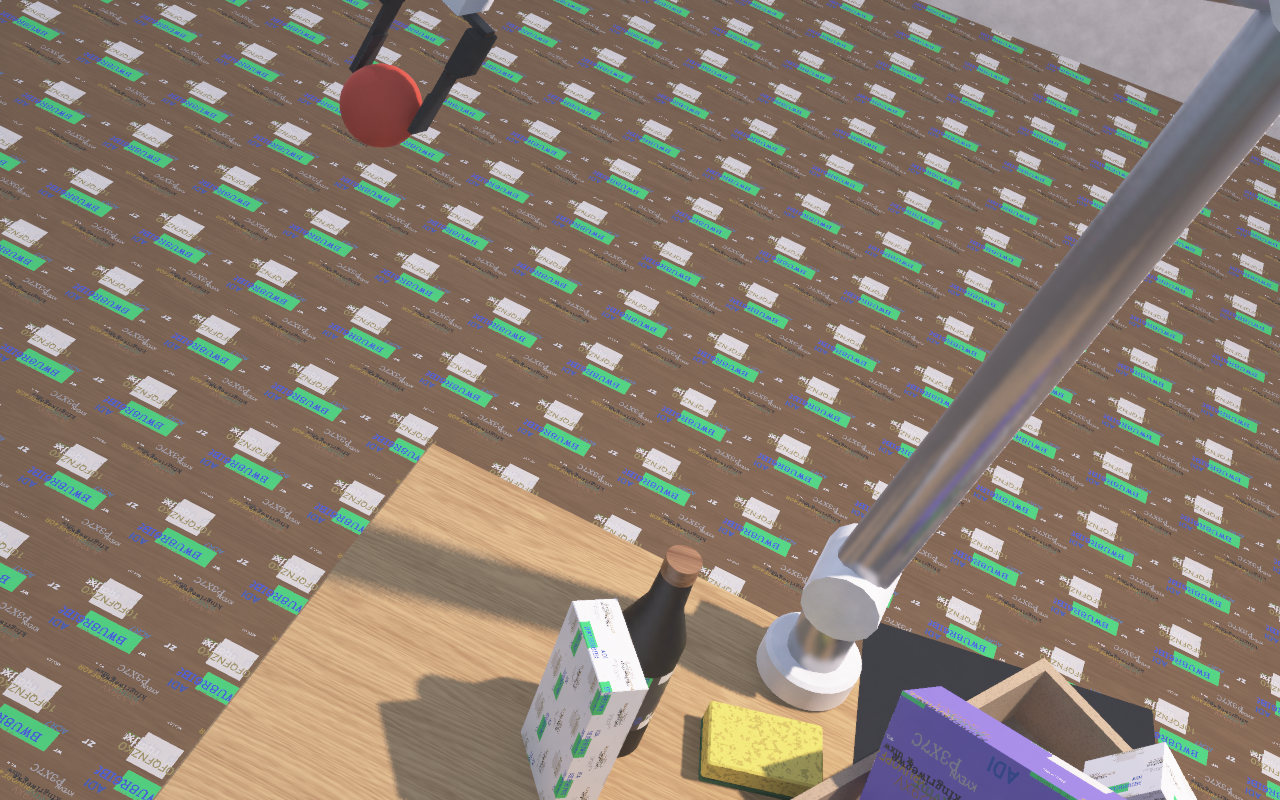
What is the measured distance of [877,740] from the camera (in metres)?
1.569

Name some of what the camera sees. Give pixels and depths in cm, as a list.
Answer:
- box (584, 703): 132.4 cm

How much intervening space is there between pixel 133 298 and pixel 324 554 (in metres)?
0.653

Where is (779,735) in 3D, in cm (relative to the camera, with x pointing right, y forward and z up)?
(12.3, 150.4, -29.7)

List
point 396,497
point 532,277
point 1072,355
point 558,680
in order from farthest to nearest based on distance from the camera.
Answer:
point 532,277 → point 396,497 → point 558,680 → point 1072,355

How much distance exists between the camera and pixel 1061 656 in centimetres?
302.0

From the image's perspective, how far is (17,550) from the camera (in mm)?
2562

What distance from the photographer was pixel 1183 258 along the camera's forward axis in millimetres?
4122

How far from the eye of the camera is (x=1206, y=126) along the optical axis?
1.136 m

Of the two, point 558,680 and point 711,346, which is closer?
point 558,680

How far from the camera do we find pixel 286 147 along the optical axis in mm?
3454

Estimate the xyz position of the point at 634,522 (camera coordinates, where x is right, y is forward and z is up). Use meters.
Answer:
(-0.010, 2.964, -0.213)

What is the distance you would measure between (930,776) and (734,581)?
1.558 metres

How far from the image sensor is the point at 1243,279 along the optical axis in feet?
13.547

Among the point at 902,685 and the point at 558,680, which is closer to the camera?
the point at 558,680

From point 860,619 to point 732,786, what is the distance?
0.183m

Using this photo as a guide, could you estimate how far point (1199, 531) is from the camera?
338.2 centimetres

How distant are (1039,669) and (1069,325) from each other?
1.487ft
